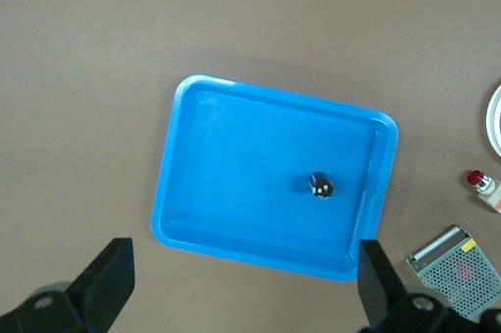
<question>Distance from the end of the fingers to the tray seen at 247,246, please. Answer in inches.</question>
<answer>18 in</answer>
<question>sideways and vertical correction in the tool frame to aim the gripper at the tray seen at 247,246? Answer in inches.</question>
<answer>left by 1 in; down by 7 in</answer>
